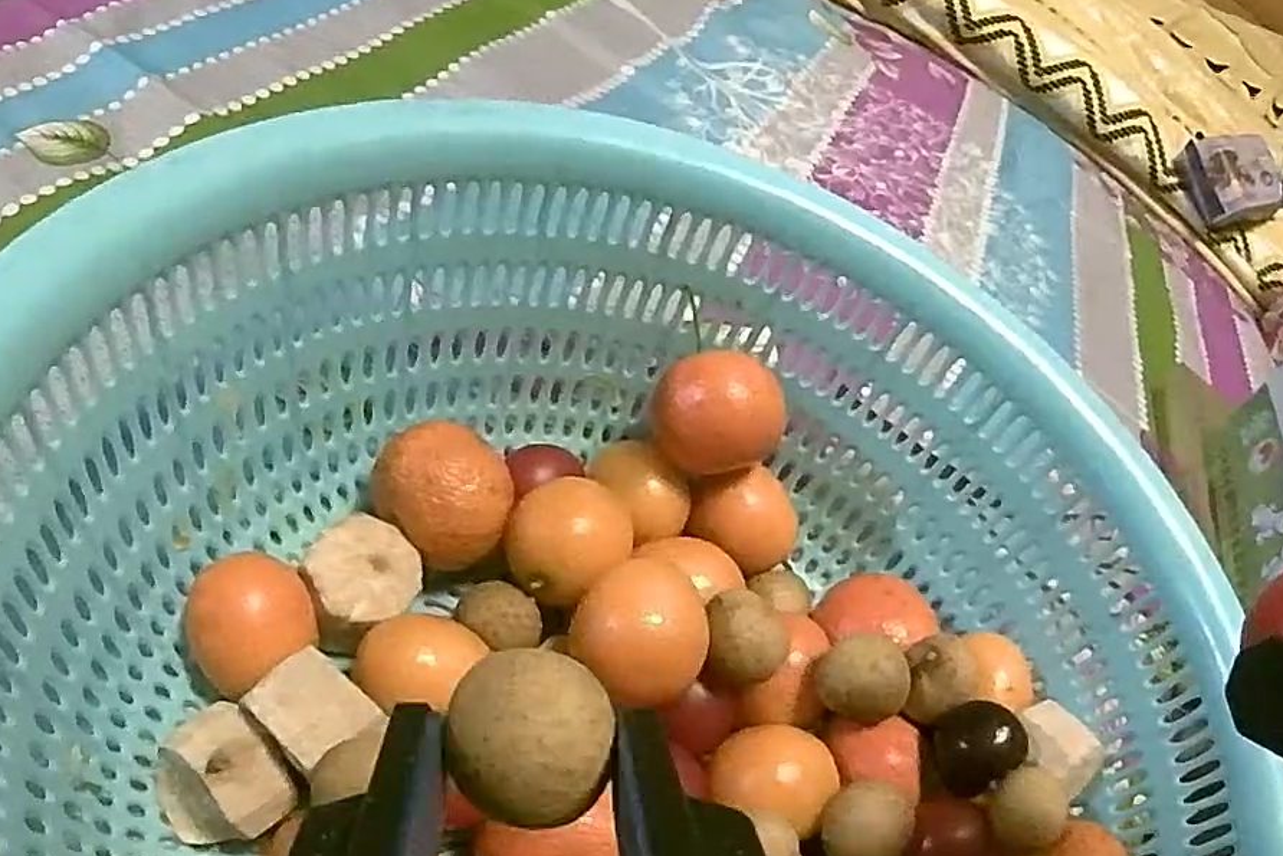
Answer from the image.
Horizontally, relative to the dark fruit located at 975,743, is the light blue perforated basket located at 177,379 left or right in the picture? left
Looking through the camera, how would the orange fruit located at 440,482 have to move, left/right, up/down and forward/back, to end up at the light blue perforated basket located at 177,379? Use millimeters. Positive means right and up and forward. [-59, 23, -46]
Does the orange fruit located at 440,482 come in wider than 30 millimetres? (Y/N) Y
With respect to the image's vertical axis, is the orange fruit located at 440,482 displaced down or up from the dark fruit located at 975,743? up
